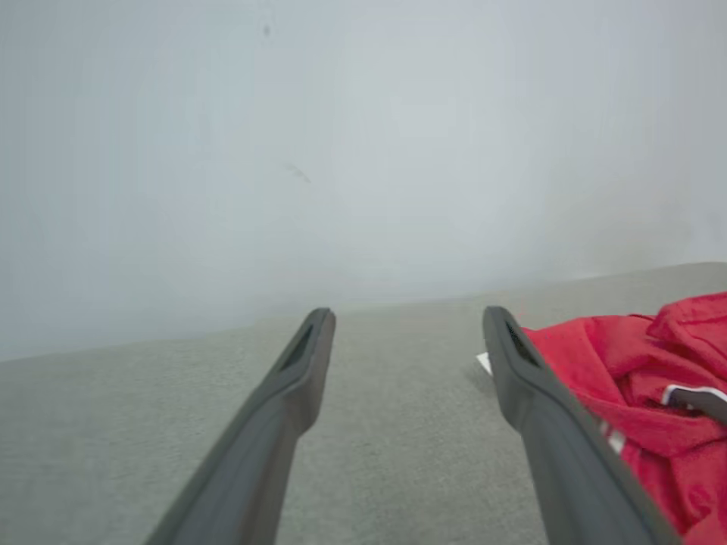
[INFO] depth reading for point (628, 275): 45 cm
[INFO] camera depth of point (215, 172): 49 cm
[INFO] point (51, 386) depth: 28 cm
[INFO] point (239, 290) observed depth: 57 cm
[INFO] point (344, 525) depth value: 17 cm
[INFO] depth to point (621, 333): 22 cm
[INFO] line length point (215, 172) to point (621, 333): 47 cm
